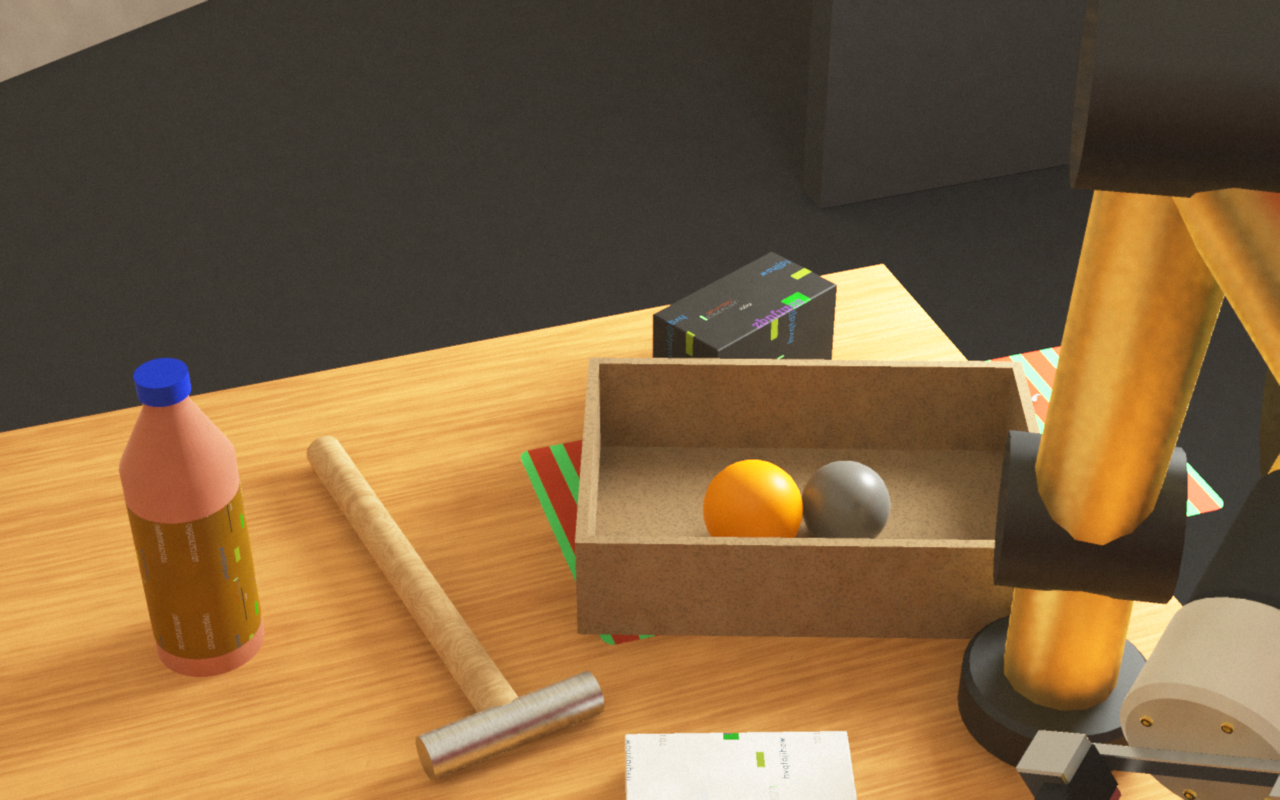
Give the depth of the bottle at pixel (x=189, y=529) relative to the camera. Roughly is fine.
Roughly 106 centimeters.

Give the depth of the spot at (x=1257, y=301) relative to the camera. Roughly is fine.
Roughly 75 centimeters.

Give the depth of the spot at (x=691, y=472) relative to the camera. Roughly is fine.
Roughly 129 centimeters.

Give the depth of the ball at pixel (x=845, y=502) relative to the camera. Roughly is fine.
Roughly 118 centimeters.

Give the depth of the hammer at pixel (x=451, y=638) relative to the camera. Roughly is fine.
Roughly 112 centimeters.

